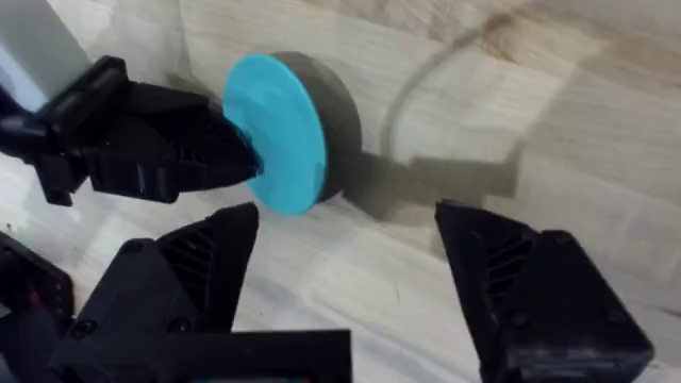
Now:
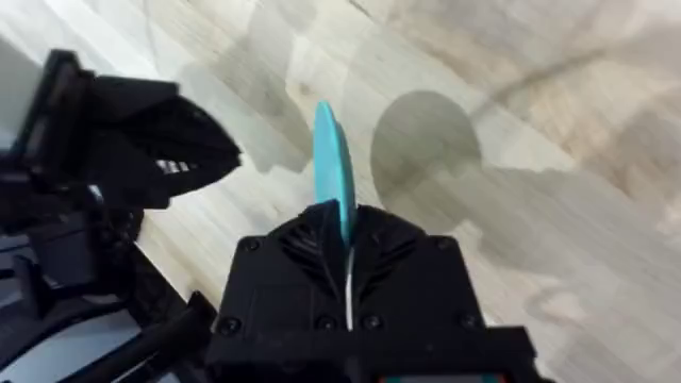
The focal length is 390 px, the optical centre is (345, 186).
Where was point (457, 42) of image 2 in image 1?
out of view
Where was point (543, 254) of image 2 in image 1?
[457, 164]
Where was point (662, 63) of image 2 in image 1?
out of view
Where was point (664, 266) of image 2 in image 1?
[577, 126]
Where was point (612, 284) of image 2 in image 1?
[535, 168]
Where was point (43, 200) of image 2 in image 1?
moved
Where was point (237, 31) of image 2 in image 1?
[95, 45]
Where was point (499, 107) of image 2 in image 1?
[357, 20]
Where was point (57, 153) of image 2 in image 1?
moved
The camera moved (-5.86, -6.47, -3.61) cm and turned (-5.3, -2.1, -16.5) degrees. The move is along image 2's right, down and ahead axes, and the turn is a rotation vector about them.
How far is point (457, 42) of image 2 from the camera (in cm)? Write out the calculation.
Match in image 1: out of view, so can't triangulate
Depth by eye ≈ 27.6 cm
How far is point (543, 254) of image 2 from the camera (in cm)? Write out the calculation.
Match in image 1: (457, 164)
Lens distortion: small
Corrected for the turn = (457, 164) rotated by (5.3, 2.1, 16.5) degrees = (480, 163)
Shift in y = 163 − 254 = -91 px
Pixels from centre = 163 − 186 = -23 px
Depth = (focal length × move down − pixels from centre × move ahead) ÷ shift = (390 × (-6.47) − (-23) × (-3.61)) ÷ (-91) = (-2523.3 − 83.03) ÷ (-91) = -2606.33 ÷ (-91) = 28.6 cm
